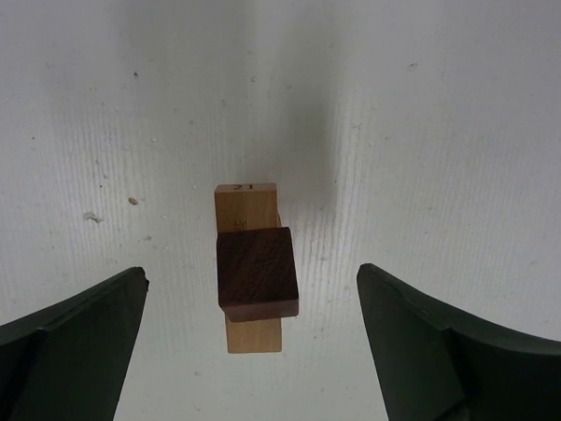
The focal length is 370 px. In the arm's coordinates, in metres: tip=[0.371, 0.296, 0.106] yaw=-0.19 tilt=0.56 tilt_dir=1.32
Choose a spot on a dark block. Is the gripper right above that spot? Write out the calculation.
Dark block: pixel (255, 259)
Where the gripper would land: (251, 274)
Error right in the picture ≈ 0.002 m
Error up in the picture ≈ 0.009 m
Picture right, in the arm's axes = (cos(yaw), sin(yaw)) = (cos(-0.19), sin(-0.19)) = (0.982, -0.189)
Picture up, in the arm's axes = (-sin(yaw), cos(yaw)) = (0.189, 0.982)
Move = error right × picture right + error up × picture up = 0.002 × (0.982, -0.189) + 0.009 × (0.189, 0.982) = (0.004, 0.008) m
Goal = tip + move = (0.371, 0.296) + (0.004, 0.008) = (0.375, 0.304) m
Distance to move = √(0.004² + 0.008²) = 0.009 m
Lined up (within 0.02 m)? 0.009 < 0.02, so yes
